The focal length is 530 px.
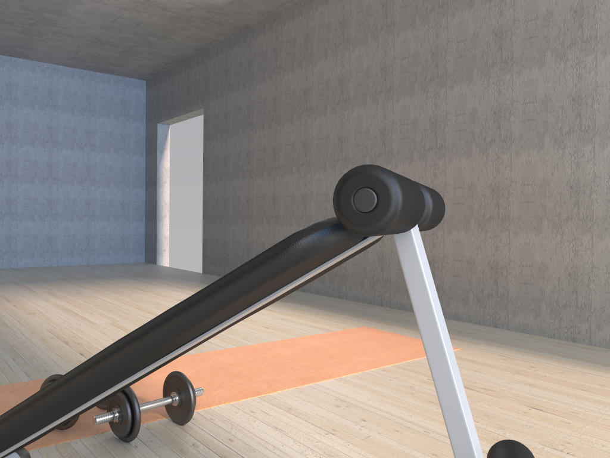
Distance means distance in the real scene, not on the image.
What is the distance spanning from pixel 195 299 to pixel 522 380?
199 centimetres

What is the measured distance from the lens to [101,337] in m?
3.01

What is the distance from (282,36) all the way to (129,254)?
429cm

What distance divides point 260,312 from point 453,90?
2.08 metres

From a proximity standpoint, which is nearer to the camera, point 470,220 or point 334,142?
point 470,220

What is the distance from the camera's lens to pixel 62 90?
24.0ft

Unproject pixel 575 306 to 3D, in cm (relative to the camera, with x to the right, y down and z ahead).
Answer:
(154, 44, 301)

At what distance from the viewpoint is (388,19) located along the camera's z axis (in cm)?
414

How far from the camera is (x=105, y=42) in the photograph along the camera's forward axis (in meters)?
6.31

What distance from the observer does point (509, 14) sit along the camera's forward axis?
3329 millimetres

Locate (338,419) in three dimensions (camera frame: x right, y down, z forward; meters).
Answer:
(0.11, 0.65, 1.81)

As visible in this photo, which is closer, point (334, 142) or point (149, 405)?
point (149, 405)

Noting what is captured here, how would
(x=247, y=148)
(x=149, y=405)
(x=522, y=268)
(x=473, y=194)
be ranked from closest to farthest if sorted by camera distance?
1. (x=149, y=405)
2. (x=522, y=268)
3. (x=473, y=194)
4. (x=247, y=148)

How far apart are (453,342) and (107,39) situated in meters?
5.33

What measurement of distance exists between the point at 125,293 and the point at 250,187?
1732 mm

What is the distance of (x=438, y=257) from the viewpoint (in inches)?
148

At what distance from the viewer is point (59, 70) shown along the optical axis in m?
7.29

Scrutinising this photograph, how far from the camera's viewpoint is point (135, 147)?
7.96 meters

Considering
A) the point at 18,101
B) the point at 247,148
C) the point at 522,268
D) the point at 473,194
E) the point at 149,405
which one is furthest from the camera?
the point at 18,101

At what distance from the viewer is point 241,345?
112 inches

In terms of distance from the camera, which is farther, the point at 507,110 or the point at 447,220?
the point at 447,220

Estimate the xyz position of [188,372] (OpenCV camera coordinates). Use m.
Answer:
(-0.52, 0.63, 2.34)

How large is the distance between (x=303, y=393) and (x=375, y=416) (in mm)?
346
